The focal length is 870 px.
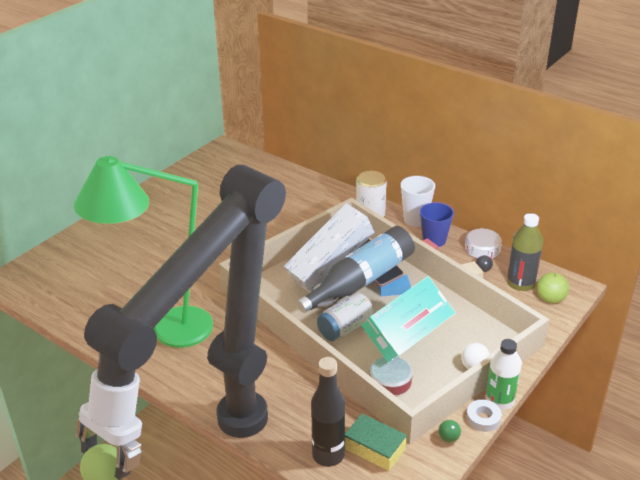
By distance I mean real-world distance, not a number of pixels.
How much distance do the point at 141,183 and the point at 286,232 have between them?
53.0cm

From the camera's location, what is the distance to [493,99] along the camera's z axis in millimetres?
2186

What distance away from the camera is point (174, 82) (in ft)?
7.633

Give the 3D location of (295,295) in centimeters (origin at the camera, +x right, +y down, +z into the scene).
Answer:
(-5.5, 12.5, 197.0)

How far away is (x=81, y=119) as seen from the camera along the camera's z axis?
211.0cm

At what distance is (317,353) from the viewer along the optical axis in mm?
1761

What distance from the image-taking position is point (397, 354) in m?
1.695

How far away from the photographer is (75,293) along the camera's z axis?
198.8 cm

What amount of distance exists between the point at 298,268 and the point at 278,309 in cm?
15.1

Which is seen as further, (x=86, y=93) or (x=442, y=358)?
(x=86, y=93)

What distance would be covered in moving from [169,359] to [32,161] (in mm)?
601

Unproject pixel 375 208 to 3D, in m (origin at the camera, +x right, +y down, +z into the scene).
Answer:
(0.138, -0.078, 2.176)

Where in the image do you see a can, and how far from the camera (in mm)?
(483, 243), 2067 mm

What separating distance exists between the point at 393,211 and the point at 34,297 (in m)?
0.897

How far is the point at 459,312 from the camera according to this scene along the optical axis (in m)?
1.918

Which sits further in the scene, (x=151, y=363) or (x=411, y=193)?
(x=411, y=193)

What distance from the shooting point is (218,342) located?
5.135ft

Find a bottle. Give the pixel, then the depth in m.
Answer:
(328, 417), 1.508 m

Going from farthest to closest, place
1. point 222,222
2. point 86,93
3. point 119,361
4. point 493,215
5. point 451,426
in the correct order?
point 493,215, point 86,93, point 451,426, point 222,222, point 119,361
